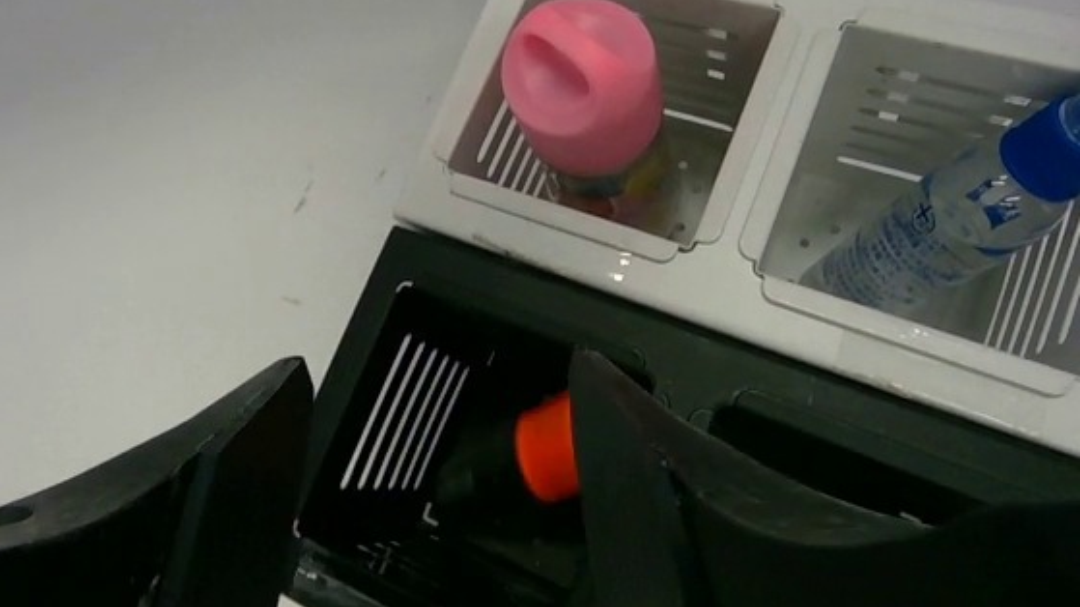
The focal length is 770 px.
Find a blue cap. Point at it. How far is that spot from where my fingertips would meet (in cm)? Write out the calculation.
Where the fingertips would meet: pixel (438, 371), depth ≈ 14.9 cm
Blue cap: pixel (1038, 151), depth ≈ 19.0 cm
Forward = object depth − fingertip depth = 19.0 − 14.9 = 4.1 cm
Right of the fingertips ≈ 15.0 cm
Down from the fingertips ≈ -5.0 cm
Straight-line distance = √(forward² + right² + down²) = √(4.1² + 15.0² + (-5.0)²) = 16.3 cm
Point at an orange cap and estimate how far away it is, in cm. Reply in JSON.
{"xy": [545, 430], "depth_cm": 23.2}
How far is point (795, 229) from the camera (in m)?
0.307
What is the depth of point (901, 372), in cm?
18.0
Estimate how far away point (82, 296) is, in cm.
41.7
